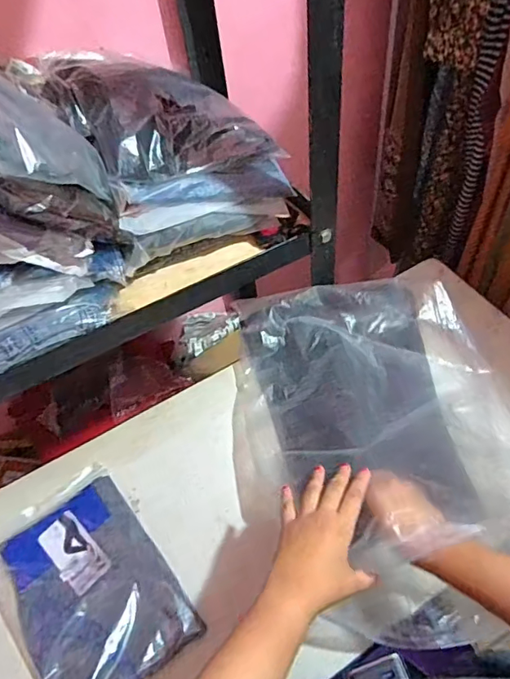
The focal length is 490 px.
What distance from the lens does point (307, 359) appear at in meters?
0.813

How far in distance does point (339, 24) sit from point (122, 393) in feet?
3.043

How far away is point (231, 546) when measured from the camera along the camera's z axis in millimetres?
694

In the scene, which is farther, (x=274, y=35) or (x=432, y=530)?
(x=274, y=35)

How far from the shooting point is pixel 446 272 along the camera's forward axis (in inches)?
34.32

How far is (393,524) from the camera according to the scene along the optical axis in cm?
52.0

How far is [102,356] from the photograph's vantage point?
1.184 m

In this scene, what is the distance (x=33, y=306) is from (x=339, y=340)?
1.507 feet

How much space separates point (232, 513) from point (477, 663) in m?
0.339

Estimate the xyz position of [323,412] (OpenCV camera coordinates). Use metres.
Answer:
(0.098, 0.104, 0.711)

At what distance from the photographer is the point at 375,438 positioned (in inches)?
26.00

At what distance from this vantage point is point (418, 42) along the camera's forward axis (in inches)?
34.50

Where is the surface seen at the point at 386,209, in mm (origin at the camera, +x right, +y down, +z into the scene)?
(331, -330, 1220)

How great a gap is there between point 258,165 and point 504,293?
59.0 centimetres

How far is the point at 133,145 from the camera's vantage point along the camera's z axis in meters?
0.657

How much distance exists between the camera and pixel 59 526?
71.3 centimetres

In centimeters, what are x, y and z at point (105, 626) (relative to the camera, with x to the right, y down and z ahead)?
(-18.4, 35.3, 63.8)

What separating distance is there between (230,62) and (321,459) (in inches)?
27.20

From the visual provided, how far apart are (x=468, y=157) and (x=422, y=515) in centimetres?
80.5

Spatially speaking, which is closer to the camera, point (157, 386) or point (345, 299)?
point (345, 299)

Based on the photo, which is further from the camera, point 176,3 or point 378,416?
point 176,3

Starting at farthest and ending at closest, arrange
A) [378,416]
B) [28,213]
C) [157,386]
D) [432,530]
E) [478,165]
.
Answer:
[157,386] > [478,165] > [378,416] > [28,213] > [432,530]

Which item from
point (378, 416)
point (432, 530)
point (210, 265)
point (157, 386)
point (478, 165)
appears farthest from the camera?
point (157, 386)
